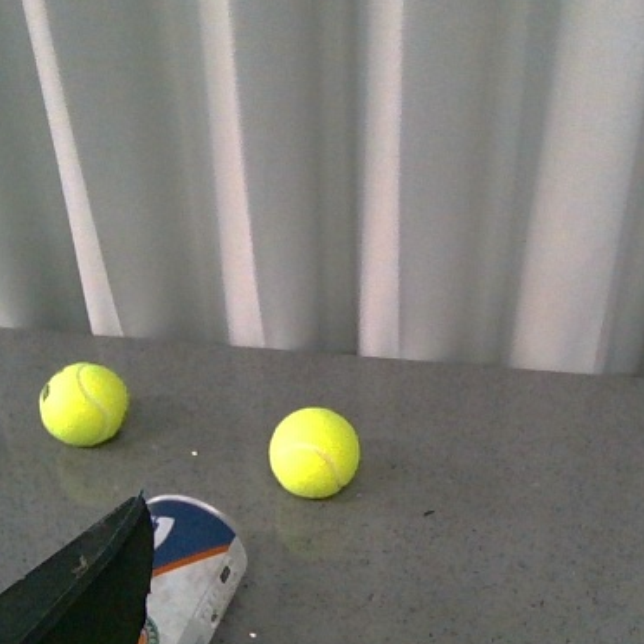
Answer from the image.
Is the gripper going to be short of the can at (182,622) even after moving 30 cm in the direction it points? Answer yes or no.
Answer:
no
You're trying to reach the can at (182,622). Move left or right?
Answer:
left
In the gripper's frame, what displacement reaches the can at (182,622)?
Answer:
left: 11.0 cm, down: 22.8 cm, forward: 17.0 cm
